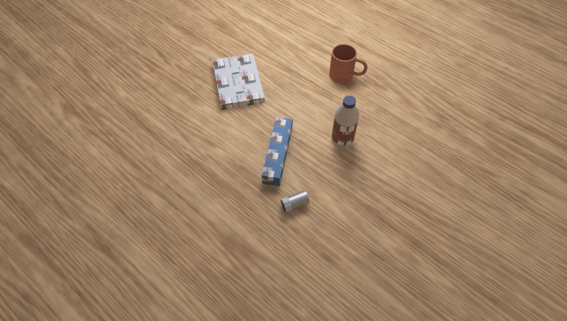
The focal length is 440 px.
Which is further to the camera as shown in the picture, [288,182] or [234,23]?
[234,23]

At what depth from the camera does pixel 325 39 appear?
1367 mm

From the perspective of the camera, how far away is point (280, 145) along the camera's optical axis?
1092mm

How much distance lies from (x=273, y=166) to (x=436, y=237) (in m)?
0.41

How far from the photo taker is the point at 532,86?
1255mm

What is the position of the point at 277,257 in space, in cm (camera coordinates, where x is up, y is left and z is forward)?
(-21.5, 1.4, 96.9)

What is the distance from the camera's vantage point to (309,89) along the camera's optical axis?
1248mm

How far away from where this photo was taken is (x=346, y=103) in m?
1.02

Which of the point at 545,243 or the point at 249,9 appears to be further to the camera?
the point at 249,9

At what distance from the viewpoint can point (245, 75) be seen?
125.0 centimetres

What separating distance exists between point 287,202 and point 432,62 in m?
0.66

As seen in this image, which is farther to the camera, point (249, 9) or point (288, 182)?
point (249, 9)

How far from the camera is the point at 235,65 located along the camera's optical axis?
4.170ft

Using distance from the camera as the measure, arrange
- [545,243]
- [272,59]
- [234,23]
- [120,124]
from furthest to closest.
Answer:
[234,23] > [272,59] > [120,124] > [545,243]

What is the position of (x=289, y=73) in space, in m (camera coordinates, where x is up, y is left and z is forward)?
(0.255, -0.017, 1.284)

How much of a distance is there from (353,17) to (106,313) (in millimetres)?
1116

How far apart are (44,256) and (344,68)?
0.88 metres

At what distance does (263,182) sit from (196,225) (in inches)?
7.47

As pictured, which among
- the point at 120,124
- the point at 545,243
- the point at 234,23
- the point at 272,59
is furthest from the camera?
the point at 234,23

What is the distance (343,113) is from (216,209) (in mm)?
378

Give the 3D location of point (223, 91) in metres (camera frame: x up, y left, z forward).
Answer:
(0.193, 0.167, 1.216)

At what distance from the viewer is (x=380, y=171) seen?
109.4cm

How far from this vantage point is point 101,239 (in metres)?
0.99
